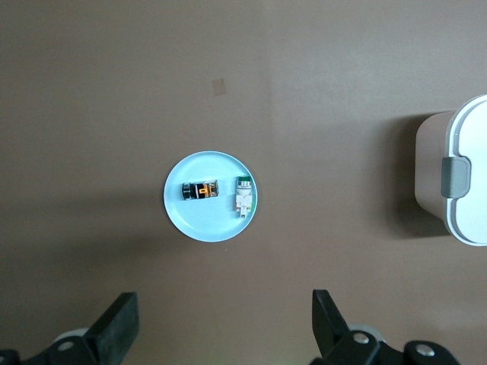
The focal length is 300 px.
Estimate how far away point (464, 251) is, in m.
0.63
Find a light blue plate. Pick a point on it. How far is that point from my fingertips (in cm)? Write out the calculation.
Where the fingertips would meet: pixel (227, 297), depth ~ 16.4 cm
Light blue plate: pixel (210, 220), depth ~ 60.9 cm
Forward = object depth - fingertip depth = 60.9 - 16.4 = 44.5 cm
Right of the fingertips ~ -6.3 cm
Down from the fingertips ~ 0.9 cm
Straight-line distance = sqrt(forward**2 + right**2 + down**2) = sqrt(44.5**2 + (-6.3)**2 + 0.9**2) = 45.0 cm
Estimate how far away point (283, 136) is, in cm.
58.4
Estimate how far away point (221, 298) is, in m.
0.65
